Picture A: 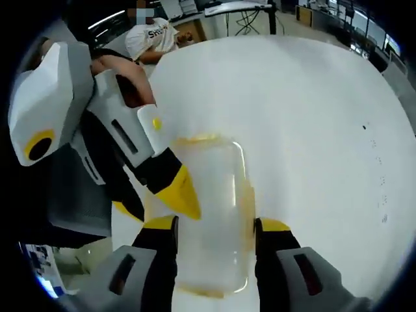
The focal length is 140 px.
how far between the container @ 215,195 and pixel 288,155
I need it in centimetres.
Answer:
12.9 cm
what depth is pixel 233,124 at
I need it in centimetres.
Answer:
23.4 cm
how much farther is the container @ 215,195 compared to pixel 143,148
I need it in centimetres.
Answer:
12.5 cm
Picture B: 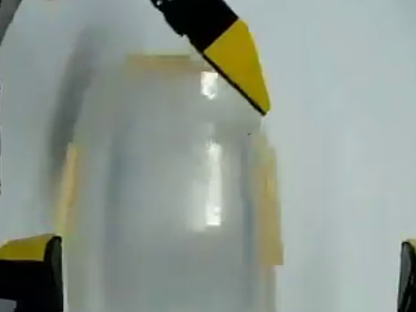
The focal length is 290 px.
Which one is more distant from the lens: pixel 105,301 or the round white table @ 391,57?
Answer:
the round white table @ 391,57
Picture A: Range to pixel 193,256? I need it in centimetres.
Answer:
17.1 cm
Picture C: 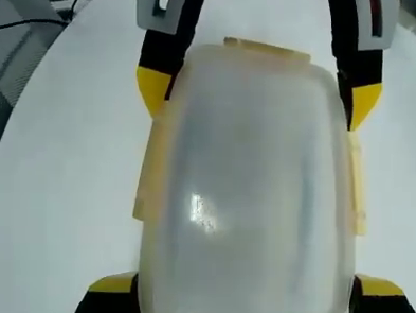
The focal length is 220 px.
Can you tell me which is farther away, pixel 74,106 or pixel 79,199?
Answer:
pixel 74,106
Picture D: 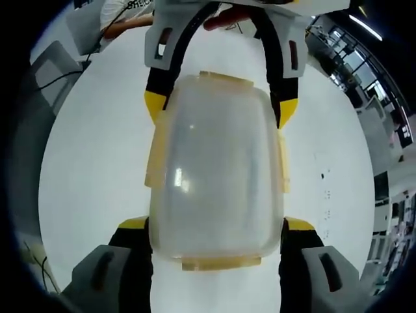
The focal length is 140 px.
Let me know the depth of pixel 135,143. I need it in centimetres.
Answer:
16.4 cm
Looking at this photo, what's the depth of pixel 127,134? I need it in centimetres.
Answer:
16.6 cm
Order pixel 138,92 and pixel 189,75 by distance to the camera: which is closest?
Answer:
pixel 138,92
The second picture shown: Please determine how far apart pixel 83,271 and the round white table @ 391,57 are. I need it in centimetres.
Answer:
36.2 cm
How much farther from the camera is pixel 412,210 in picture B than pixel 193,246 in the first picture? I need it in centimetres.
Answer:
3.4 cm
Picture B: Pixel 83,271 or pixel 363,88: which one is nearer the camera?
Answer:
pixel 83,271
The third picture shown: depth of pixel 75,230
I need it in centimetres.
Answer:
15.8 cm
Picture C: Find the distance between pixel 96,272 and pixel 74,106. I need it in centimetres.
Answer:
16.0 cm
